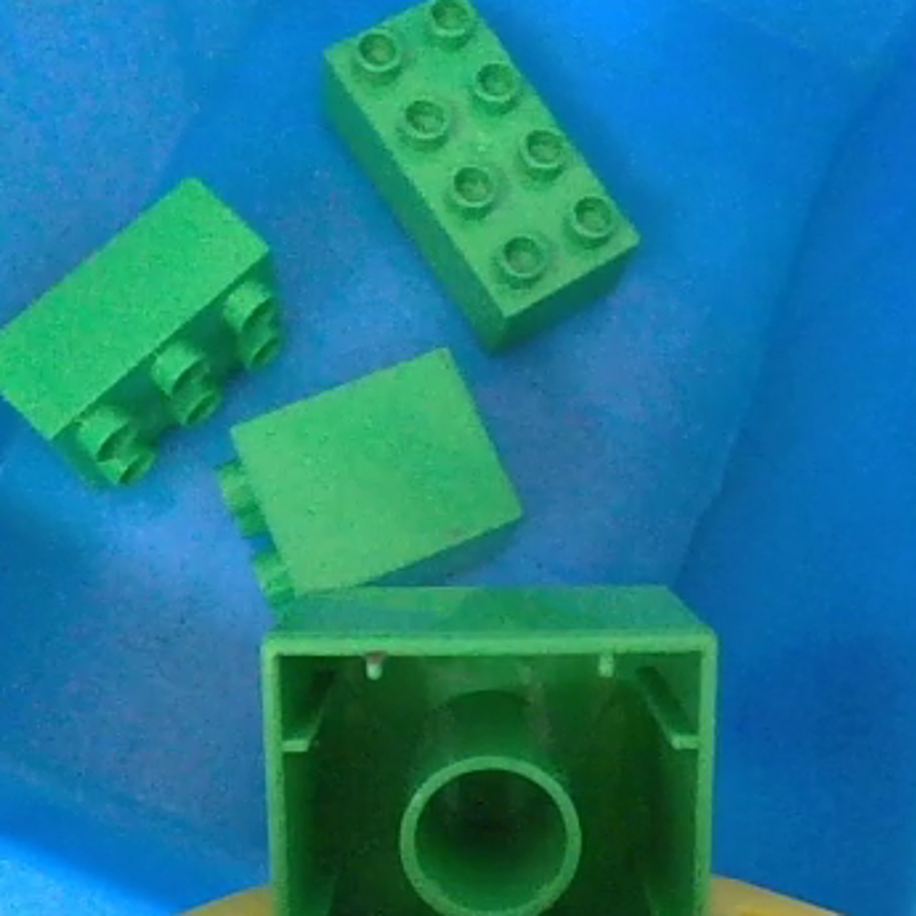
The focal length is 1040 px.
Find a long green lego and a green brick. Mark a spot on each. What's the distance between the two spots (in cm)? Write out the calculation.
Long green lego: at (492, 752), depth ≈ 7.4 cm
Green brick: at (375, 479), depth ≈ 16.4 cm
Offset in the image plane ≈ 3.0 cm
Depth offset = 16.4 - 7.4 = 9.0 cm
Distance = √(offset in the image plane² + depth offset²) = √(3.0² + 9.0²) = 9.5 cm
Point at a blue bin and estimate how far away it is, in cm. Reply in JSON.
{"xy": [906, 386], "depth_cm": 13.4}
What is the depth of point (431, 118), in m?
0.193
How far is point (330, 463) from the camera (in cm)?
16.4
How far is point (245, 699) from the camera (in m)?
0.186
